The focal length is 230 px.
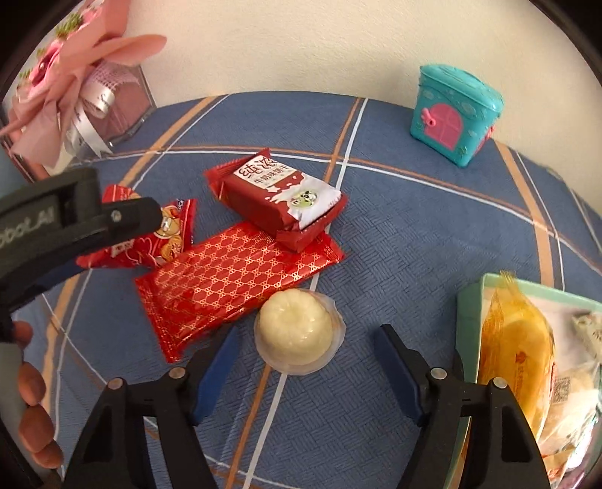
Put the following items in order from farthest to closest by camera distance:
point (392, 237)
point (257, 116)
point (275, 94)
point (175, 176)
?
point (275, 94), point (257, 116), point (175, 176), point (392, 237)

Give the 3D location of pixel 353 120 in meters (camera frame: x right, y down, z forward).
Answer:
(0.051, -0.152, 0.206)

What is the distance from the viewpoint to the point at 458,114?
13.5 cm

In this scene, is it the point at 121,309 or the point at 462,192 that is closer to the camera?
the point at 121,309

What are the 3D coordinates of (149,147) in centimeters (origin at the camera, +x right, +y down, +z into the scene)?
(-20.4, -15.3, 22.3)

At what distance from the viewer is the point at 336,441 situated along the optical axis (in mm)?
93

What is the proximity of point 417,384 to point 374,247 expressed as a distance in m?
0.090

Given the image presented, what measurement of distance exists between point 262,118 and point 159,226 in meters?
0.185

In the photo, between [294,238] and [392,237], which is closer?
[294,238]

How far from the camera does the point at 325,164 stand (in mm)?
173

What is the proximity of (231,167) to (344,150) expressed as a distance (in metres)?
0.099

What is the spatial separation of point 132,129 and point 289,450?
46.2 centimetres

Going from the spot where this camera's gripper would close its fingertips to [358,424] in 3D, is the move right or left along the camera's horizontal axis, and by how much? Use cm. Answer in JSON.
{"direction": "right", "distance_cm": 2.6}

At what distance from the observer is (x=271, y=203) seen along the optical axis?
117mm

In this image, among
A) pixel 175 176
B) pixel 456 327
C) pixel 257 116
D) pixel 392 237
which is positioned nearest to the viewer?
pixel 456 327

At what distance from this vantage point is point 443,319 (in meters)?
0.115

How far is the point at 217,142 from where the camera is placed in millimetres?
202

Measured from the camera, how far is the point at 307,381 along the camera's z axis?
0.109m

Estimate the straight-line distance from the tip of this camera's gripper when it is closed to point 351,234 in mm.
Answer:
64

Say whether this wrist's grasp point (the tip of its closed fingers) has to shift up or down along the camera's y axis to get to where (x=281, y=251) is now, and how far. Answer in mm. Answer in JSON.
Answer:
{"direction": "up", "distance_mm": 44}

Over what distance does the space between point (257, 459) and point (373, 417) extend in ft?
0.219

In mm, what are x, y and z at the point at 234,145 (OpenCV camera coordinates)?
(-69, -115, 196)

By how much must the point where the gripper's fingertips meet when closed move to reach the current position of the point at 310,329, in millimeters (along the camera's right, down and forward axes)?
(1, -11, -40)

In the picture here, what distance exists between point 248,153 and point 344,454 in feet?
0.763

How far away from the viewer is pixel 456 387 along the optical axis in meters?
0.059

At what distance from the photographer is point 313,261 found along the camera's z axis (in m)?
0.132
